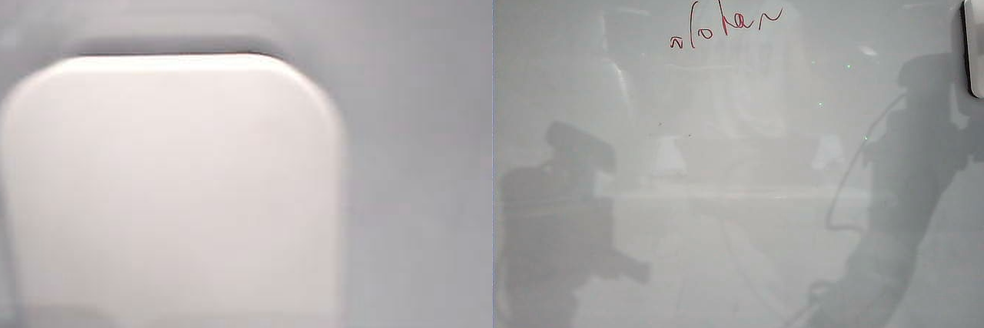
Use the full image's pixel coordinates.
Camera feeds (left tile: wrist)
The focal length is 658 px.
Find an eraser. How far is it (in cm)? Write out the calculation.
Position in the image: (176, 311)
Opposite edges: (24, 314), (340, 310)
Size in the image = sqrt((340 - 24)**2 + (314 - 310)**2) = 316 px
True size ~ 6.3 cm
Distance from the camera = focal length * true size / size in the image = 658 * 6.3 / 316 = 13.1 cm
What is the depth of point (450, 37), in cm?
13.8
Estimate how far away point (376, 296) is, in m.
0.16
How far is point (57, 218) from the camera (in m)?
0.12
